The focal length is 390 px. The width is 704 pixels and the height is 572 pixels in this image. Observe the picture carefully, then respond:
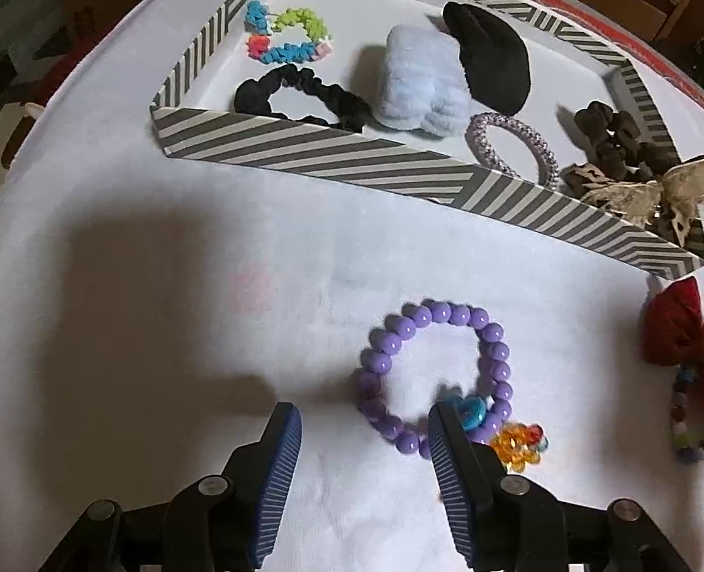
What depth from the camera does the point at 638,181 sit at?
19.0 centimetres

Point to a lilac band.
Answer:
(514, 143)

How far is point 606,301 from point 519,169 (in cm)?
9.2

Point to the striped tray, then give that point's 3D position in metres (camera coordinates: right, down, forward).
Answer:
(341, 155), at (-0.005, -0.057, 0.163)

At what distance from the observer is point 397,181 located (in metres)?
0.175

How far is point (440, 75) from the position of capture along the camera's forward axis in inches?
6.61

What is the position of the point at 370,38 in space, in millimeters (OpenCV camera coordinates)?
(11, -174, 232)

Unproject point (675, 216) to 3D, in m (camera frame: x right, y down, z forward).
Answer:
(0.215, -0.052, 0.189)

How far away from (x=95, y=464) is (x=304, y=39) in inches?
10.61

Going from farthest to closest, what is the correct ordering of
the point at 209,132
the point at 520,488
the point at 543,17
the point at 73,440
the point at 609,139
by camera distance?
1. the point at 543,17
2. the point at 609,139
3. the point at 209,132
4. the point at 73,440
5. the point at 520,488

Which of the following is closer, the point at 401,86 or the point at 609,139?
the point at 401,86

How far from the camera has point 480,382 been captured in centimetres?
15.7

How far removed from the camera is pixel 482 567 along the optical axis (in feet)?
0.201

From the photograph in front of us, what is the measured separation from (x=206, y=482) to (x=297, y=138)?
135 millimetres

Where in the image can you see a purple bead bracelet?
[432,372]

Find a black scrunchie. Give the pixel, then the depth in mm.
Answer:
[300, 99], 200 mm

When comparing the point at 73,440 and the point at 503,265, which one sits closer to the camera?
the point at 73,440

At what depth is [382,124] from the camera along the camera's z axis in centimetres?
18.7

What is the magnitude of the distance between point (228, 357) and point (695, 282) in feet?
0.887

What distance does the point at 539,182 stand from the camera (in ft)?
0.676

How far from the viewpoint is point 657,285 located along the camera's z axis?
0.658 feet
